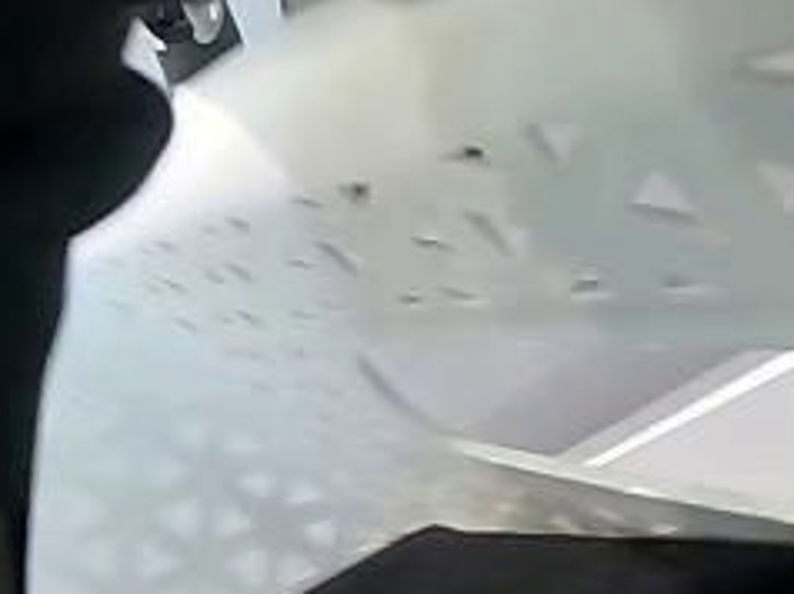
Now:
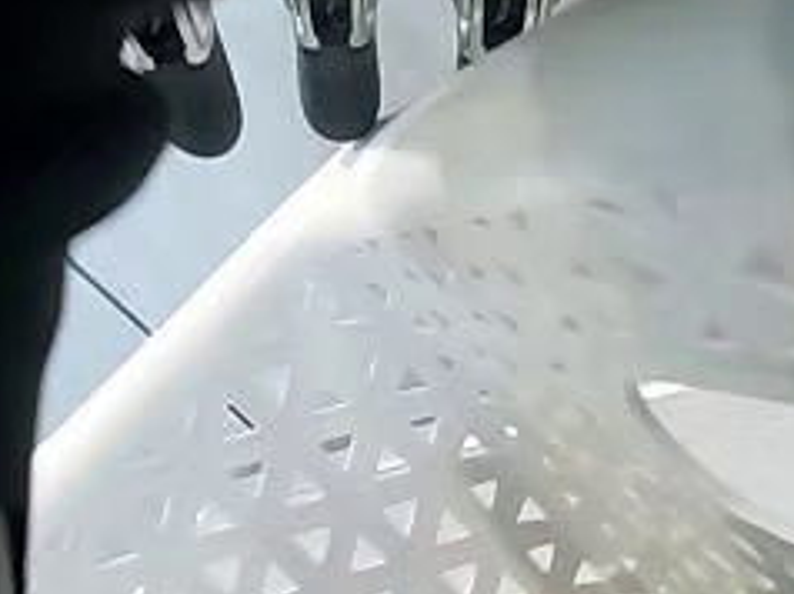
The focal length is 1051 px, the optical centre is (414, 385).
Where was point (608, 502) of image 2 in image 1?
[388, 451]
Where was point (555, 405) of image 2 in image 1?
[325, 376]
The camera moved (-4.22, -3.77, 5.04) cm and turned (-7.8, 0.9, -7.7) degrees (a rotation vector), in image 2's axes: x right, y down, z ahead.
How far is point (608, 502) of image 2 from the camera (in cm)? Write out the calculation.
Same point in image 1: (388, 451)
Lens distortion: small
Corrected for the turn = (388, 451) rotated by (7.8, -0.9, 7.7) degrees = (372, 303)
Disparity in x = 372 - 608 = -236 px
Pixels from centre = 372 - 414 = -42 px
Depth = (focal length · move right - pixels from centre · move ahead) / disparity = (1051 · (-4.22) - (-42) · 5.04) / (-236) = (-4435.22 - (-211.68)) / (-236) = -4223.54 / (-236) = 17.9 cm
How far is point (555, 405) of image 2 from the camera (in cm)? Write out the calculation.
Same point in image 1: (325, 376)
Lens distortion: small
Corrected for the turn = (325, 376) rotated by (7.8, -0.9, 7.7) degrees = (319, 219)
Disparity in x = 319 - 555 = -236 px
Pixels from centre = 319 - 414 = -95 px
Depth = (focal length · move right - pixels from centre · move ahead) / disparity = (1051 · (-4.22) - (-95) · 5.04) / (-236) = (-4435.22 - (-478.8)) / (-236) = -3956.42 / (-236) = 16.8 cm
